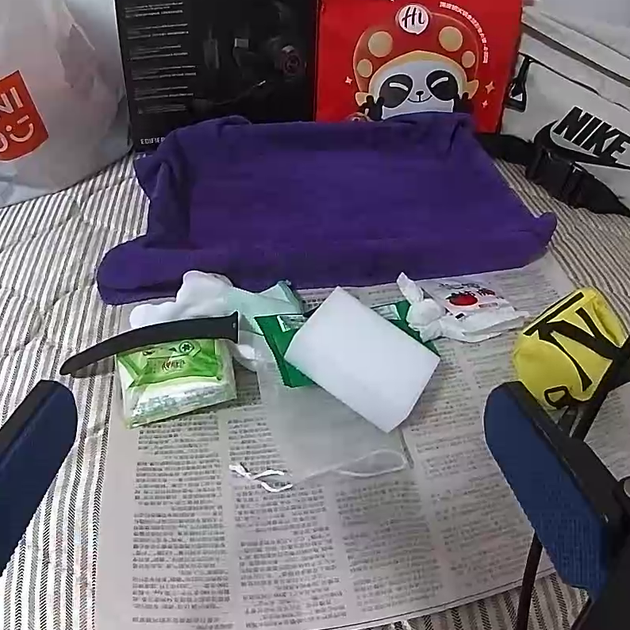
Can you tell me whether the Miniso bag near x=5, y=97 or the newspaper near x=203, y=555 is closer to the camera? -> The newspaper.
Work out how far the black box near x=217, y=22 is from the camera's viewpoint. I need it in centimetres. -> 46.2 centimetres.
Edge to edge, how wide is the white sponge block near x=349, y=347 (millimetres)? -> 55 millimetres.
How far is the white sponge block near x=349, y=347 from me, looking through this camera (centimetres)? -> 27.9 centimetres.
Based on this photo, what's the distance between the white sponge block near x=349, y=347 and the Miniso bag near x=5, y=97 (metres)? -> 0.363 metres.
